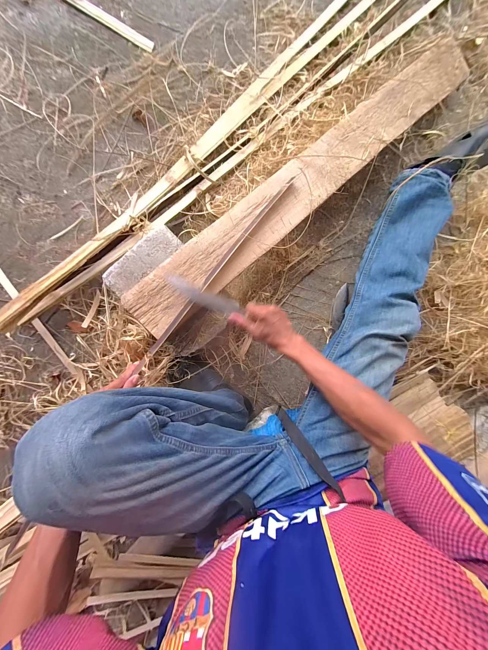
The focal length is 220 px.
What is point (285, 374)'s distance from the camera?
0.67m

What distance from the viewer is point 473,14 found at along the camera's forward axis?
653 millimetres

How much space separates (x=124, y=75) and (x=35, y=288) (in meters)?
0.59

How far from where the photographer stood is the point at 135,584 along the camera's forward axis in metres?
0.57

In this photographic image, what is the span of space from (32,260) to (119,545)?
2.662ft

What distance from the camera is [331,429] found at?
1.411 feet

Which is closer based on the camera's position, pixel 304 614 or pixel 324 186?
pixel 304 614

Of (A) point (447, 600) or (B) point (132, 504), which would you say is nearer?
(A) point (447, 600)

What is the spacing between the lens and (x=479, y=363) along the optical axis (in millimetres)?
606

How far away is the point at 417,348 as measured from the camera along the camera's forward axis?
64.8 centimetres

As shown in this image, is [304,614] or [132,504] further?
[132,504]

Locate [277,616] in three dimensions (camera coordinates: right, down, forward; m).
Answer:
(0.026, 0.228, 0.175)

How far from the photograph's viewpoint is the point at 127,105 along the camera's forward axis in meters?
0.59

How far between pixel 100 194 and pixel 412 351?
38.04 inches

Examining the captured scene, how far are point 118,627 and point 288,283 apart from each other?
3.531 feet

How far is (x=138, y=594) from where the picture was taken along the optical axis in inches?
22.46

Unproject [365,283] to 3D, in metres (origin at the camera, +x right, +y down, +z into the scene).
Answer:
(0.296, -0.100, 0.548)

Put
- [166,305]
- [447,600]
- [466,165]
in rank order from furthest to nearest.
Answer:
1. [466,165]
2. [166,305]
3. [447,600]

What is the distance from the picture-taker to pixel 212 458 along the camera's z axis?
31.5 cm

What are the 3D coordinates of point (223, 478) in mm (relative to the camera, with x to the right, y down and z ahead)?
(-30, 225, 329)

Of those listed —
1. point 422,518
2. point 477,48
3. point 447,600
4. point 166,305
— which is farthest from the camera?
point 477,48

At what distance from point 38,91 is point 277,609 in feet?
3.48

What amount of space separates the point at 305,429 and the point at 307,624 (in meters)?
0.28
